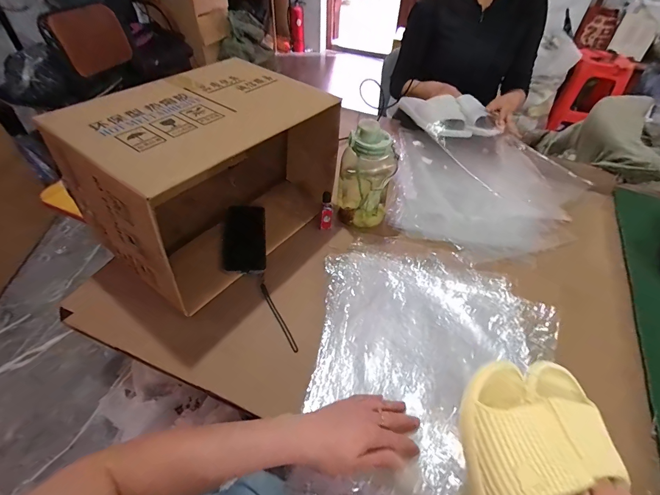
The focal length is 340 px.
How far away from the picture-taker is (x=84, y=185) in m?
0.527

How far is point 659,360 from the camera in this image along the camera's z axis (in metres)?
0.534

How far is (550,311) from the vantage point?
1.775 feet

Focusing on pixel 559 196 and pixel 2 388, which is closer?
pixel 559 196

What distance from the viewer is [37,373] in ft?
3.899

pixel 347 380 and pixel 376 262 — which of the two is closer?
pixel 347 380

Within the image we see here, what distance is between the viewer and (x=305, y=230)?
70.7 cm

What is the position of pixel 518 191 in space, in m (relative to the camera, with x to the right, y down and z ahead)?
(0.473, -0.140, 0.851)

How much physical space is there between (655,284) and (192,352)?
0.874 metres

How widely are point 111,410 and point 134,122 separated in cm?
96.4

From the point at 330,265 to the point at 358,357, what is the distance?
0.182m

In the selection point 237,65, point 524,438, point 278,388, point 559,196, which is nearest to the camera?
point 524,438

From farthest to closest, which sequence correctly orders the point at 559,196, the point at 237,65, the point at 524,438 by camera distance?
the point at 559,196 → the point at 237,65 → the point at 524,438

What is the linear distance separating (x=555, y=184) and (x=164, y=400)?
4.173 feet

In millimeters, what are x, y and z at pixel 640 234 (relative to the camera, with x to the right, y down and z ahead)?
(764, -30, 834)

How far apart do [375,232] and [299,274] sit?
20.0 cm

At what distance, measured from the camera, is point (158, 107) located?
0.527m

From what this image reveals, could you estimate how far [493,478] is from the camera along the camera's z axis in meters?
0.320

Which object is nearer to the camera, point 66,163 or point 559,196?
point 66,163

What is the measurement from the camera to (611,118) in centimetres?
107.4

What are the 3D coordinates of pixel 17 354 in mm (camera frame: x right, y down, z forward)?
(-1117, 382, 1213)

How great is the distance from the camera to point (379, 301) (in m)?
0.590

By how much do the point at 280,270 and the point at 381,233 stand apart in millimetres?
236
